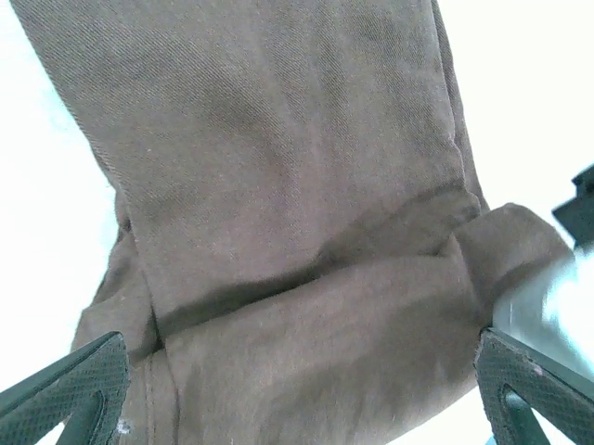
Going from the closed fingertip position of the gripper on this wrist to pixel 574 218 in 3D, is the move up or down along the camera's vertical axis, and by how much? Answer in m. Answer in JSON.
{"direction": "up", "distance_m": 0.036}

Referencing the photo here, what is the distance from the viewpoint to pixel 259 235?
0.198 m

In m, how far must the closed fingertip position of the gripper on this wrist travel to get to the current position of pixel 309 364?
0.094

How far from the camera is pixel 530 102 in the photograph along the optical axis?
305 millimetres

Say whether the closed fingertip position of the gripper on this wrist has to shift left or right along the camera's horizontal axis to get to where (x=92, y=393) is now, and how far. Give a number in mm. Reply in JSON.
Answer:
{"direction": "left", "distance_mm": 47}

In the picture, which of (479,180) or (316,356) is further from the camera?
(479,180)

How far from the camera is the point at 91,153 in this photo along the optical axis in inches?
7.11

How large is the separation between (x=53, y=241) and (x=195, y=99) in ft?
0.324

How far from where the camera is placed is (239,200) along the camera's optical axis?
0.190 m

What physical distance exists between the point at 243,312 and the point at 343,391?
0.064 meters

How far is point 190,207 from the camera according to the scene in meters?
0.180

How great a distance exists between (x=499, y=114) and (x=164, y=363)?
0.985ft

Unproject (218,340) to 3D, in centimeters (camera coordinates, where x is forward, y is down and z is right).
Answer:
(17.3, 5.5, -3.7)

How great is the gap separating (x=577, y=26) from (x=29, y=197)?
1.443 ft

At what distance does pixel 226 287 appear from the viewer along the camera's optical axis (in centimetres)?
19.2

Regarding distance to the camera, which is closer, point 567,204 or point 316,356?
point 567,204

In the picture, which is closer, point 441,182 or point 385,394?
point 385,394

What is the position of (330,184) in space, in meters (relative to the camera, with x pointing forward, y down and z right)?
(0.218, -0.025, 0.021)

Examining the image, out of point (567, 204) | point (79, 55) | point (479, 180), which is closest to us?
point (567, 204)

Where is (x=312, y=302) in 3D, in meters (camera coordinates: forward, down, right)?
(0.194, 0.041, 0.009)

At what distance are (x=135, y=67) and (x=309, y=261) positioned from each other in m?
0.135

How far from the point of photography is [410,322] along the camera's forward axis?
0.204 metres

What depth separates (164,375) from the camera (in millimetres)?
166

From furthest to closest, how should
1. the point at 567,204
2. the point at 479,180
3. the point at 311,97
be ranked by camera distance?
the point at 479,180 → the point at 311,97 → the point at 567,204

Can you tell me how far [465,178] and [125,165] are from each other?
0.761ft

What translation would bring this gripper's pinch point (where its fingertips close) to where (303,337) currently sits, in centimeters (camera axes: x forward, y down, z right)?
(9.0, 2.4, 0.3)

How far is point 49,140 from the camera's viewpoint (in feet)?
0.568
